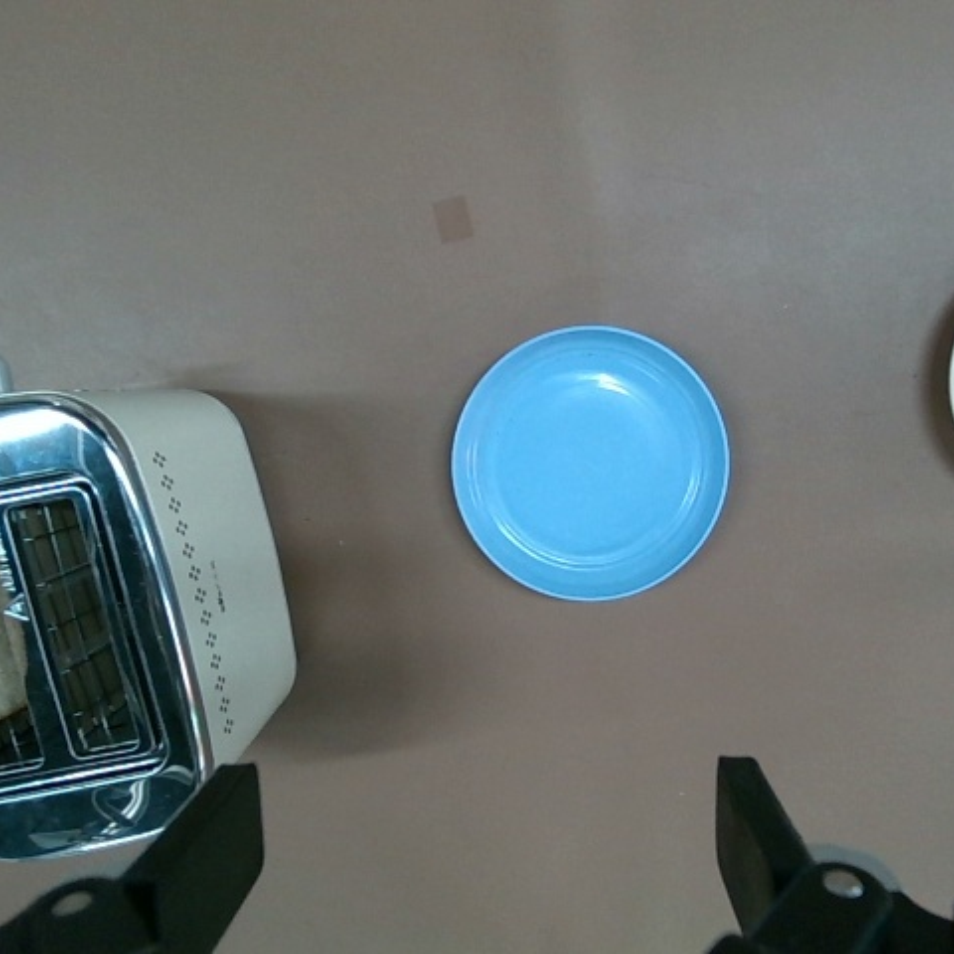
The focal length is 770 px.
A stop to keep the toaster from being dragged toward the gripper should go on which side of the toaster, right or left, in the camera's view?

Right.

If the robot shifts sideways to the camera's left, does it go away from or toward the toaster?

Toward.

